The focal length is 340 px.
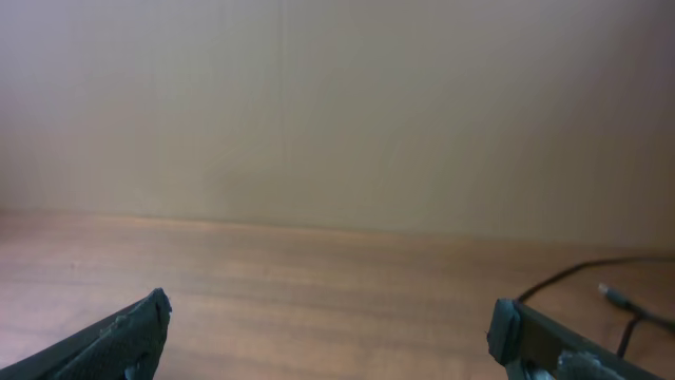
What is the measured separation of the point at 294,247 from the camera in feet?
1.973

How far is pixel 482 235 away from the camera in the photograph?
24.27 inches

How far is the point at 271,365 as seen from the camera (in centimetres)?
36.0

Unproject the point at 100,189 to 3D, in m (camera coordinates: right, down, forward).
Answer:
(-0.508, 0.001, 0.738)

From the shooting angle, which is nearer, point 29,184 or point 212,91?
point 212,91

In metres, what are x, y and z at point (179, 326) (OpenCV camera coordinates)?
(-0.189, 0.168, 0.416)

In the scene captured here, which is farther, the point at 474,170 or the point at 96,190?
the point at 96,190

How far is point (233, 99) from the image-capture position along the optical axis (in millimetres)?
620

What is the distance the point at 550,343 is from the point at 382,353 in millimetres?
335

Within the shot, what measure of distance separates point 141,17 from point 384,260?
0.594m

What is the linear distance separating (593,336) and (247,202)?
573 mm

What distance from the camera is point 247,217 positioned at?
694 millimetres

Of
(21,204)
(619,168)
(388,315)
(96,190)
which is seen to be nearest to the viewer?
(388,315)

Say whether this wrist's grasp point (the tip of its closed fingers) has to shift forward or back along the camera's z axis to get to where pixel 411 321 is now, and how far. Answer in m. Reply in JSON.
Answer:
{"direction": "forward", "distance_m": 0.324}

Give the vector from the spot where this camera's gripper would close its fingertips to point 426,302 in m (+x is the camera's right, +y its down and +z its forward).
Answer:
(0.123, 0.116, 0.359)

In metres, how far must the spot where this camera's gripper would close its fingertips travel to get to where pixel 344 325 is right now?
0.346

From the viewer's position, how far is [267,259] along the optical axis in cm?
56.4

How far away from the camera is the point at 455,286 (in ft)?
1.592

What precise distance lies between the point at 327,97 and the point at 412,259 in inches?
12.05

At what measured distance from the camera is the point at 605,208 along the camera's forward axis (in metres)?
0.559

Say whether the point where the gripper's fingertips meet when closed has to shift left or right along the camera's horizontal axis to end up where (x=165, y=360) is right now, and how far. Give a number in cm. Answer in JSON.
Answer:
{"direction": "left", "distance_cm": 18.3}

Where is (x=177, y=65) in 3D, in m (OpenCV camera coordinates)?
(-0.284, -0.223, 0.616)

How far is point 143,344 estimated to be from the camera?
0.083 meters

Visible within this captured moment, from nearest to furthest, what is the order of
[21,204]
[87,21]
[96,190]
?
[87,21]
[96,190]
[21,204]

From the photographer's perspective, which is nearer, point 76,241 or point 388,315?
point 388,315

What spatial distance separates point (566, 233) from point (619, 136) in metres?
0.175

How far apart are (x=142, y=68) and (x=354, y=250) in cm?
51.3
